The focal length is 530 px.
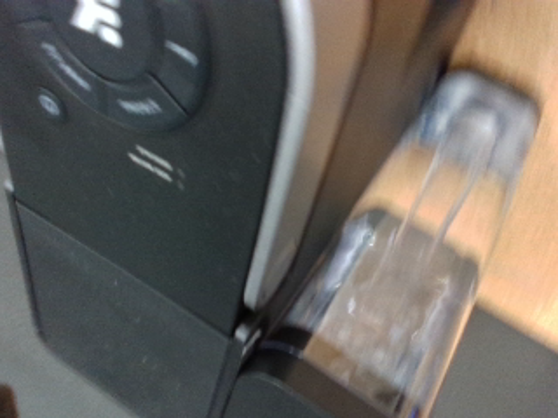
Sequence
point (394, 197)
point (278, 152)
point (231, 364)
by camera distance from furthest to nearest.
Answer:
point (394, 197) > point (231, 364) > point (278, 152)

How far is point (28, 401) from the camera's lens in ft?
1.255

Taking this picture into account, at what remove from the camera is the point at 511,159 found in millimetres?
376

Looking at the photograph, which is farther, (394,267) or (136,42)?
(394,267)

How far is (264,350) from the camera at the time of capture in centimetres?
21.8

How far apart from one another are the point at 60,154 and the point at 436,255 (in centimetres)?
19.4

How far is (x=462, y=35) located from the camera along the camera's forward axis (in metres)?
0.401

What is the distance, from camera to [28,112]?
0.179 metres

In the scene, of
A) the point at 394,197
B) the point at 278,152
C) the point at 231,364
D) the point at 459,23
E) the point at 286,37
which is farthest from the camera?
the point at 459,23

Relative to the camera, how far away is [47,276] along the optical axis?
0.251 metres

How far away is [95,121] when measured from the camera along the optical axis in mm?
164

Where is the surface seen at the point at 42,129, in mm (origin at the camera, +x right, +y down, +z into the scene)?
(-83, -26, 182)

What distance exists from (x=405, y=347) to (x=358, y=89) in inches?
4.86

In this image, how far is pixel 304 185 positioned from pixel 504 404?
40.2 centimetres

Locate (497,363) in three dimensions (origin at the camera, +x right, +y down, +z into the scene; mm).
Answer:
(194, 144, 497)

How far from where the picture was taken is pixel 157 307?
0.708 feet

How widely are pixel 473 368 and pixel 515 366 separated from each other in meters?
0.044

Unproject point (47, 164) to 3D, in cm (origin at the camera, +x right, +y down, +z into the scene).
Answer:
(-8.7, -1.6, 19.4)

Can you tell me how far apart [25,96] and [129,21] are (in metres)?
0.064

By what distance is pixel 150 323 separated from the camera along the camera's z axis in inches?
8.92

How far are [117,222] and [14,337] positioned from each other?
28.2 centimetres

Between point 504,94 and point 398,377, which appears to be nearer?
point 398,377

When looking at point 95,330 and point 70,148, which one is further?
point 95,330
